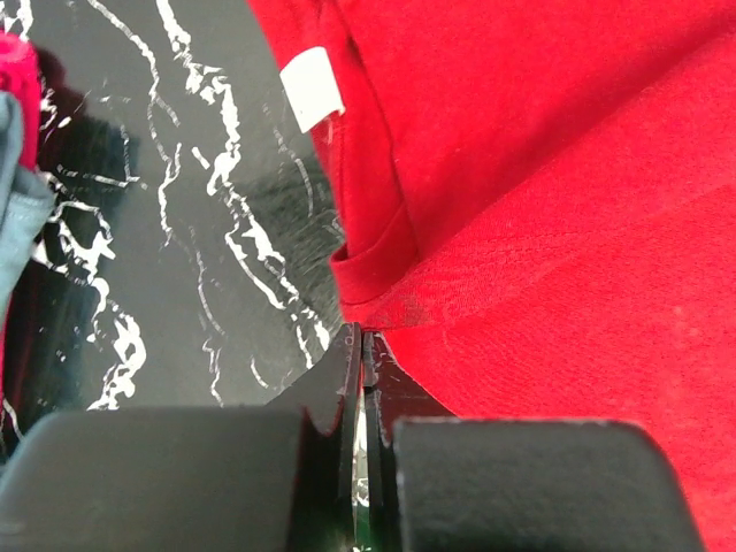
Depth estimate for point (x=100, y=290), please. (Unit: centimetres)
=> Point (x=100, y=290) sits about 22.8 centimetres away.
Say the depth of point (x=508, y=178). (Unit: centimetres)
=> Roughly 17.6 centimetres from the viewpoint.
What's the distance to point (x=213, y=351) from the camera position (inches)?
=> I'd estimate 8.7 inches.
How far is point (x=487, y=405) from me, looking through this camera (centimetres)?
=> I'd say 19.4 centimetres.
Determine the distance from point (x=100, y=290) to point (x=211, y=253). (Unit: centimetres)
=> Just about 6.6 centimetres.
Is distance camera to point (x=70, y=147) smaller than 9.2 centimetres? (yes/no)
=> no
